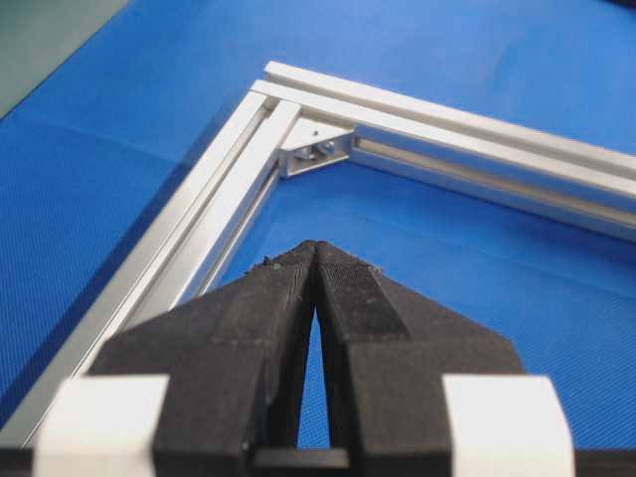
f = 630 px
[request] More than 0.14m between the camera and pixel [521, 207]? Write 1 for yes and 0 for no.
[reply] 1
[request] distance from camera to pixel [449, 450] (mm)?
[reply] Estimated at 63mm.
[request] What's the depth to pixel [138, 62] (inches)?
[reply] Approximately 15.3in.
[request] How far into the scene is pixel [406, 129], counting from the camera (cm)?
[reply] Around 30.7cm.
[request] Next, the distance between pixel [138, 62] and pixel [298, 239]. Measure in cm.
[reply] My estimate is 17.3cm.
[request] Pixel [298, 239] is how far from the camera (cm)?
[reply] Maybe 29.7cm.
